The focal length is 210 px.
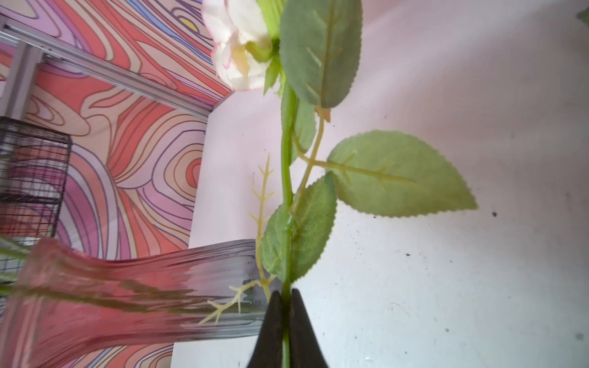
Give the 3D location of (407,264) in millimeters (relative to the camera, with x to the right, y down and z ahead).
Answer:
(94, 57, 154)

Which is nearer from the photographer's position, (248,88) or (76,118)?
(248,88)

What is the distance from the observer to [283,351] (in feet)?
0.228

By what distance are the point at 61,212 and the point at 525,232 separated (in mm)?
724

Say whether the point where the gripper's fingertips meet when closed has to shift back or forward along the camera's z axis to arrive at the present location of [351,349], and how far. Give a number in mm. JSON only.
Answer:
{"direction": "forward", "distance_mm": 82}

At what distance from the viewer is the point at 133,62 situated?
50.1 cm

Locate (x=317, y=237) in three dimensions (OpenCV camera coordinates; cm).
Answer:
(1.5, 2.2, 8.8)

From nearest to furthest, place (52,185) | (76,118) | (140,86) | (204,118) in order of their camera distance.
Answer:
(52,185), (76,118), (140,86), (204,118)

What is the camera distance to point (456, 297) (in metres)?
0.130

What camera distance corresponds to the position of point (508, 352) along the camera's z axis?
0.111 metres

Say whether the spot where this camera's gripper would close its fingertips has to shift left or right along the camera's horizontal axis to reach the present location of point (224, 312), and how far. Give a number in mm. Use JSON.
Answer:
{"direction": "left", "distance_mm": 55}

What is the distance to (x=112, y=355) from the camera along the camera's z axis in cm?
50.8

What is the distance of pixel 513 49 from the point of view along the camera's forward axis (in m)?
0.129

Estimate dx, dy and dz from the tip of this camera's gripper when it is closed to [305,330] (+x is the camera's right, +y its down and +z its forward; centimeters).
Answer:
(0.9, -0.5, -2.6)

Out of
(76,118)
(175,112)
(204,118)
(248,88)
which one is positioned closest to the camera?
(248,88)

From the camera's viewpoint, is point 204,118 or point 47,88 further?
point 204,118

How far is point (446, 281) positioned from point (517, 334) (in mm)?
34

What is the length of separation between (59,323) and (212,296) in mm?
99

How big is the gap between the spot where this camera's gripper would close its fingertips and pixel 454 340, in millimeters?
121

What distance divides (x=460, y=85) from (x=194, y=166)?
648 mm

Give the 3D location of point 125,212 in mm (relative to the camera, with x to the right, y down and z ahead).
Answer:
(-411, 70, 539)

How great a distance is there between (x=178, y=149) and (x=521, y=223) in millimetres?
691

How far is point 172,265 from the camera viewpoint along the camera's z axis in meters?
0.192

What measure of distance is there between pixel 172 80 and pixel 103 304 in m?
0.554

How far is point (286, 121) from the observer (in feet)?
0.292

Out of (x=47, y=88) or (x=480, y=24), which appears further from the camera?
(x=47, y=88)

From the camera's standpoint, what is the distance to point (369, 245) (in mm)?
179
